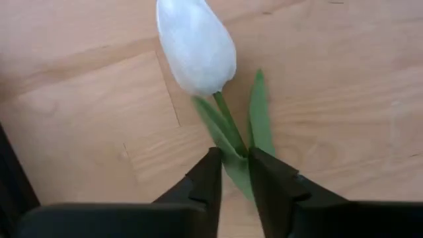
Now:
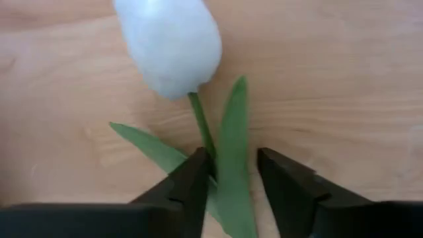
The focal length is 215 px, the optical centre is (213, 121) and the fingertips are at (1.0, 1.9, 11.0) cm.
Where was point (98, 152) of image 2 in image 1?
[134, 171]
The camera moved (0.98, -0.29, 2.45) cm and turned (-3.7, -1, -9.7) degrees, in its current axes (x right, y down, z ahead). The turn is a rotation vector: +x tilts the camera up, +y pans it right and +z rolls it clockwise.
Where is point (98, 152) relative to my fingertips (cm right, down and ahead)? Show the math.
Match in image 1: (134, 171)
Lens distortion: small
Without the rotation = (134, 171) rotated by (3.7, 1, 9.7) degrees = (133, 143)
Shift in x = 133 - 98 = 35 px
Pixels from centre = 133 - 213 = -80 px
Depth = (focal length × move right - pixels from centre × move ahead) / shift = (215 × 0.98 - (-80) × 2.45) / 35 = (210.7 - (-196)) / 35 = 406.7 / 35 = 11.6 cm
Right of the camera = (x - centre x) × depth / focal length = (98 - 213) × 11.6 / 215 = -6.2 cm
Down from the camera = (y - centre y) × depth / focal length = (152 - 121) × 11.6 / 215 = 1.7 cm
From the fingertips = (right, down, depth) - fingertips = (-6.2, 1.7, 11.6) - (1.0, 1.9, 11.0) = (-7.2, -0.2, 0.6) cm
If I closed now, would that point be between the fingertips? no
